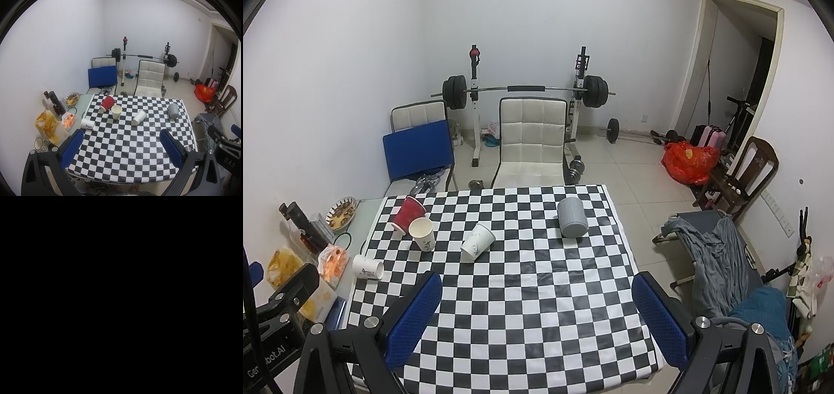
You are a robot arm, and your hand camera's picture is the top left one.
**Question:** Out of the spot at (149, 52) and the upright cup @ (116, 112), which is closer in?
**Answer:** upright cup @ (116, 112)

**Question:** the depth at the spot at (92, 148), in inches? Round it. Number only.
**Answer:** 20

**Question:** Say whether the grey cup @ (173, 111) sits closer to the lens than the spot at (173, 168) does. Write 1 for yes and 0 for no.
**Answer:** 0

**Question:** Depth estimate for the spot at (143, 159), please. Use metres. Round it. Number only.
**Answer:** 0.47

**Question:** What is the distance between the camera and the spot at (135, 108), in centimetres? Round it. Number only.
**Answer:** 75

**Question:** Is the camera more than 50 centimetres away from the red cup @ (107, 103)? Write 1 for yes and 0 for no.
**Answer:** 1

